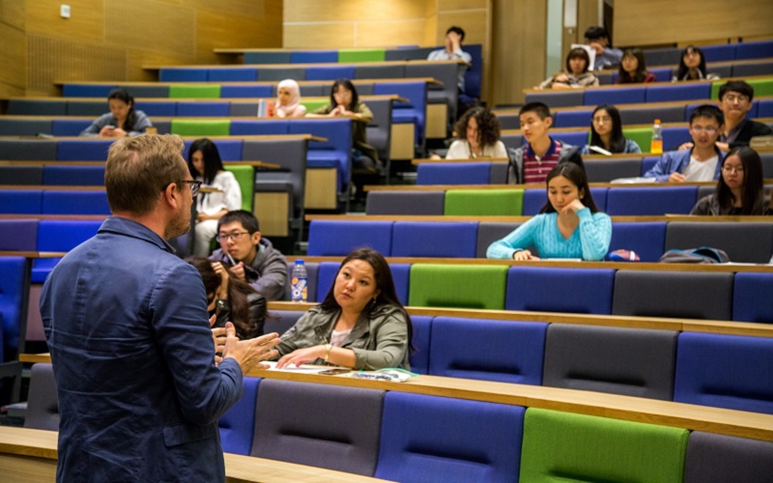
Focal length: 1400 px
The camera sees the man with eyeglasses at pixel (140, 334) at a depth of 4.22 meters.
